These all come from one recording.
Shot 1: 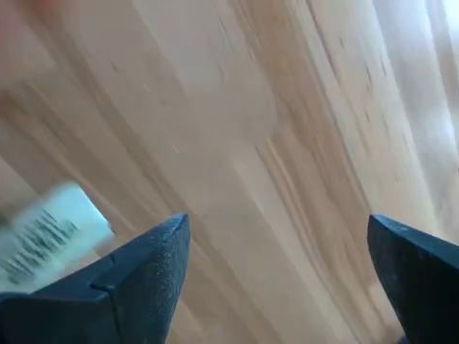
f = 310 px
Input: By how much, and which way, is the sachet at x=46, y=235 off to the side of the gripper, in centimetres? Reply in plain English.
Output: The side offset from the fingertips to the sachet at x=46, y=235 works out to 10.7 cm to the left.
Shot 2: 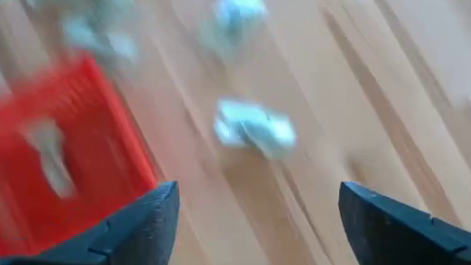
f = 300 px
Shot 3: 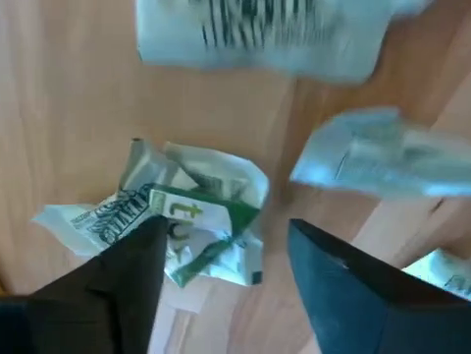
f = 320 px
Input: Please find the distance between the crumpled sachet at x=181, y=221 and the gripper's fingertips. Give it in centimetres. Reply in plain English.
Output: The separation between the fingertips and the crumpled sachet at x=181, y=221 measures 1.8 cm.
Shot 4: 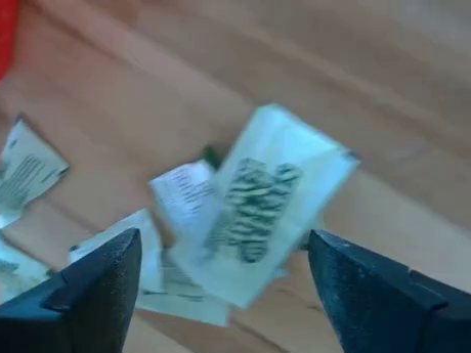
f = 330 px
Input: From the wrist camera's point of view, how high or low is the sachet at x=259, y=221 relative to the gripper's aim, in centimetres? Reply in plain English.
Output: Seen from the wrist camera, the sachet at x=259, y=221 sits off the gripper axis vertically, at 0.8 cm up.
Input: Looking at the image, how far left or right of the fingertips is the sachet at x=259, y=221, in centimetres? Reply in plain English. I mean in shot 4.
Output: The side offset from the fingertips to the sachet at x=259, y=221 works out to 0.9 cm to the right.
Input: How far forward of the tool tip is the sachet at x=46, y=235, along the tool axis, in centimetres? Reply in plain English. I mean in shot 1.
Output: Counting only the direction the gripper points, the sachet at x=46, y=235 is ahead of the jaw tips by 2.8 cm.
